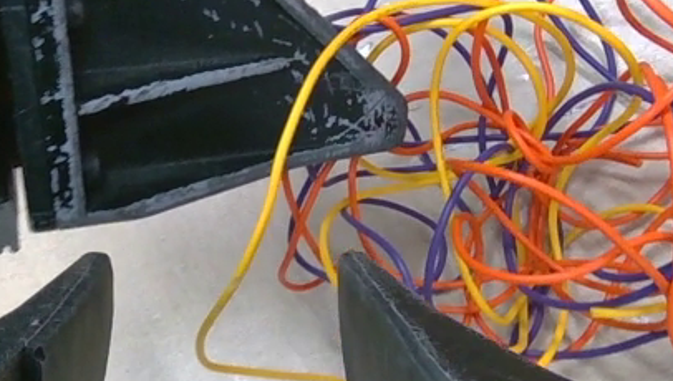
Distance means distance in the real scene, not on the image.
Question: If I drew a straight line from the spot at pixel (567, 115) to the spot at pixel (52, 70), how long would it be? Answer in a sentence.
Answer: The Euclidean distance from the spot at pixel (567, 115) to the spot at pixel (52, 70) measures 5.6 inches.

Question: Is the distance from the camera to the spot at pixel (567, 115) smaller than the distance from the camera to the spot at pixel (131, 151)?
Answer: no

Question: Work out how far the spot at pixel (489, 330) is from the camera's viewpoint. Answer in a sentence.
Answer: From the viewpoint of this photo, the spot at pixel (489, 330) is 7.6 inches away.

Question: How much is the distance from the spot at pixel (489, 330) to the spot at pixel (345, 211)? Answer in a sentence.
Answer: The spot at pixel (489, 330) and the spot at pixel (345, 211) sit about 2.1 inches from each other.

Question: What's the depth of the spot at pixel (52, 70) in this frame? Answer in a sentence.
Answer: The distance from the camera to the spot at pixel (52, 70) is 4.3 inches.

